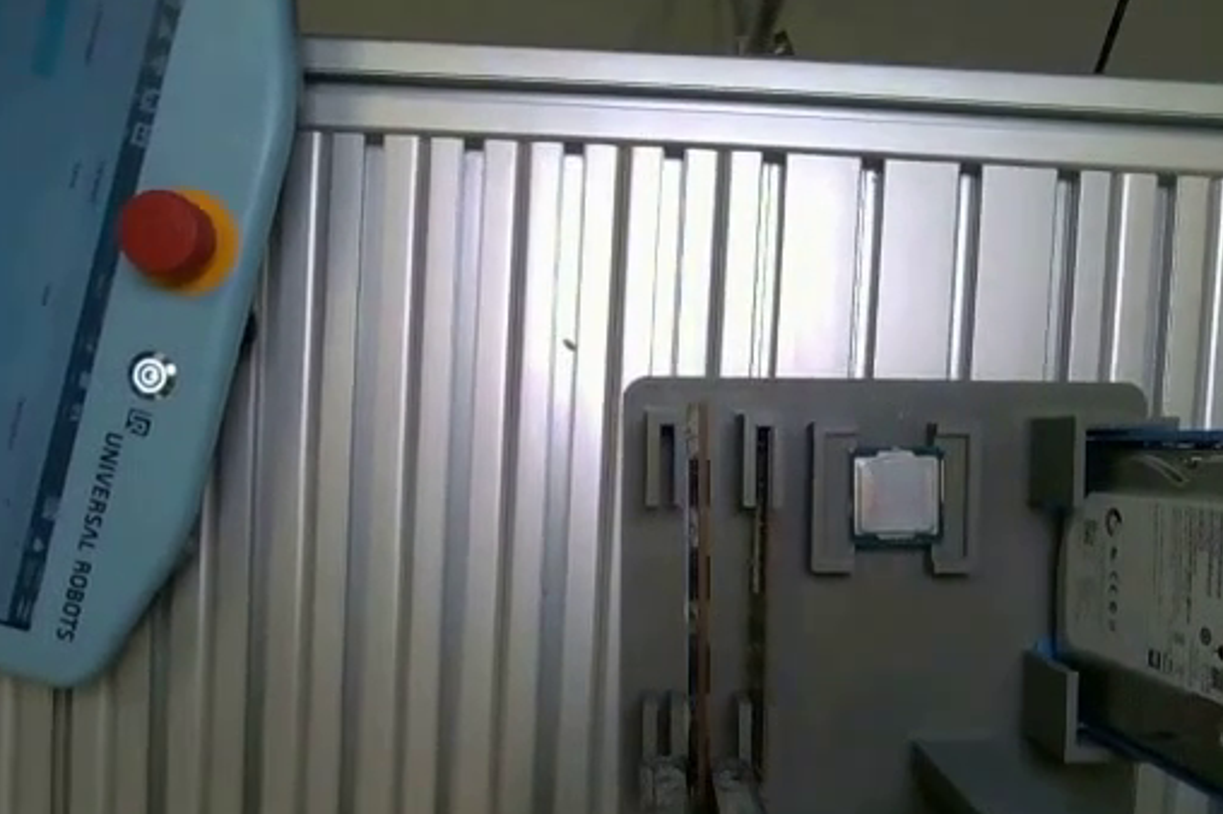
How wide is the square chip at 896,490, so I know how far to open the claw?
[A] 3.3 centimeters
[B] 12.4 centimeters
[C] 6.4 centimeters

A

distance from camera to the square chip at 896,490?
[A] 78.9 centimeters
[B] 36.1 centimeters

B

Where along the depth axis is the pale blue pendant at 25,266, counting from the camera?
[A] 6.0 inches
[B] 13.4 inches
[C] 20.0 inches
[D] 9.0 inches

B

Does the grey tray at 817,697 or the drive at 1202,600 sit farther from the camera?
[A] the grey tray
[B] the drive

A

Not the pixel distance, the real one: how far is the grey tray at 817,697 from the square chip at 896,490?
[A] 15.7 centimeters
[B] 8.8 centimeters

B

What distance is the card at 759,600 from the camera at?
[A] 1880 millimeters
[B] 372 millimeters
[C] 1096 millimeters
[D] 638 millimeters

B

